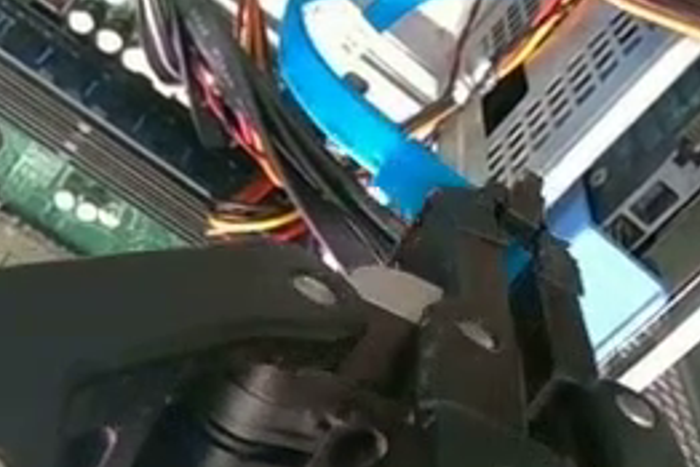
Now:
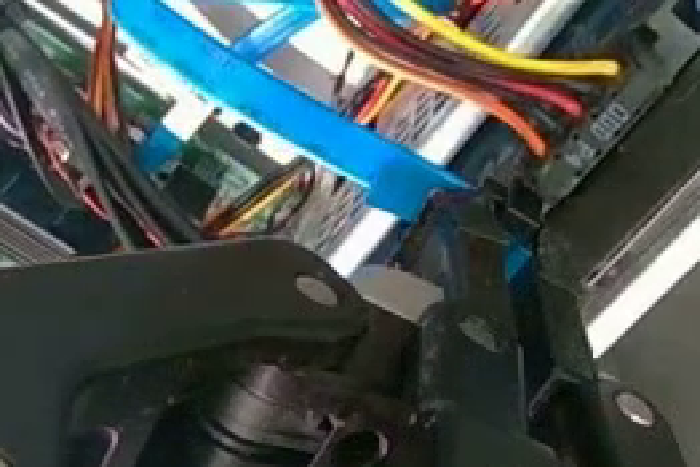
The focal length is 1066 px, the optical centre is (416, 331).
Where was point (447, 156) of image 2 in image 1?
[662, 89]
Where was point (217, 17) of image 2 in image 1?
out of view
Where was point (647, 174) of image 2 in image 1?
out of view
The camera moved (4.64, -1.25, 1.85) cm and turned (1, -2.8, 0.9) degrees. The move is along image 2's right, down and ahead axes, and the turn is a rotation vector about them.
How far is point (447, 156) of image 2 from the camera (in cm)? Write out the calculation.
Same point in image 1: (662, 89)
Lens distortion: small
With the camera's turn undone = (662, 89) rotated by (-1, 2.8, -0.9) degrees = (713, 101)
Disparity in x = 713 - 447 = 266 px
Pixels from centre = 713 - 416 = 297 px
Depth = (focal length * move right - pixels from centre * move ahead) / disparity = (1066 * 4.64 - 297 * 1.85) / 266 = (4946.24 - 549.45) / 266 = 4396.79 / 266 = 16.5 cm
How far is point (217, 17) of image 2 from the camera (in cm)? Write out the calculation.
Same point in image 1: out of view, so can't triangulate
Depth by eye ~ 29.2 cm
